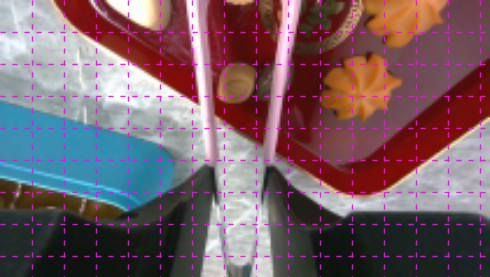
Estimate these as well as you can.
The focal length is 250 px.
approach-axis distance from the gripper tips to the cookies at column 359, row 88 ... 3.3 centimetres
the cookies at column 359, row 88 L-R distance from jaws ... right by 6.9 centimetres
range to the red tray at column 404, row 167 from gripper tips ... 11.4 centimetres
